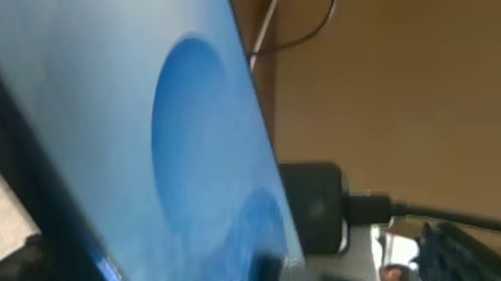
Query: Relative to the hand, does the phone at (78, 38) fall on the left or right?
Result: Left
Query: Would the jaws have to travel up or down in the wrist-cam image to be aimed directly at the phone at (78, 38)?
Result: Up
